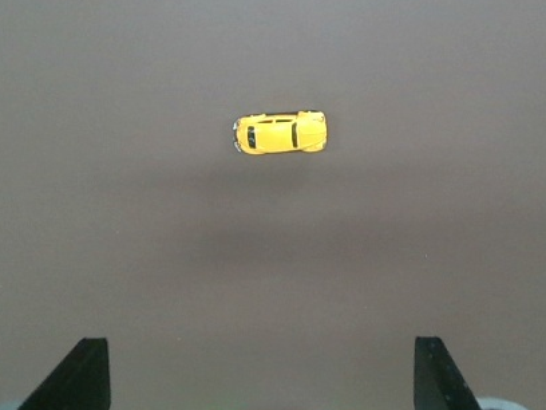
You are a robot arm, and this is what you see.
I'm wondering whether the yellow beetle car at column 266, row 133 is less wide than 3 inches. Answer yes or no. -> Yes
